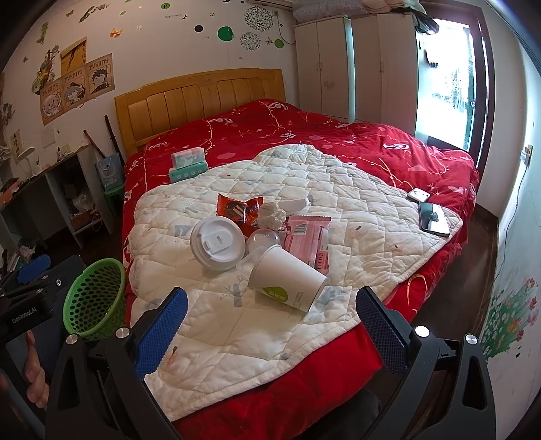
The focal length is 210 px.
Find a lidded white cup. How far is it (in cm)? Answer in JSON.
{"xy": [218, 244], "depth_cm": 31.7}
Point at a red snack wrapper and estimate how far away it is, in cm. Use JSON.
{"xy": [238, 208], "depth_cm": 38.6}
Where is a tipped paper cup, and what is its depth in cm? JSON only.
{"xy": [287, 283], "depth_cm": 24.4}
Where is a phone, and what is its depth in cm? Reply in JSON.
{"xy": [433, 218], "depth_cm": 39.2}
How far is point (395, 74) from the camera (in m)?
1.172
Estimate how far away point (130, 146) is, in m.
1.445
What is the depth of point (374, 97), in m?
1.486
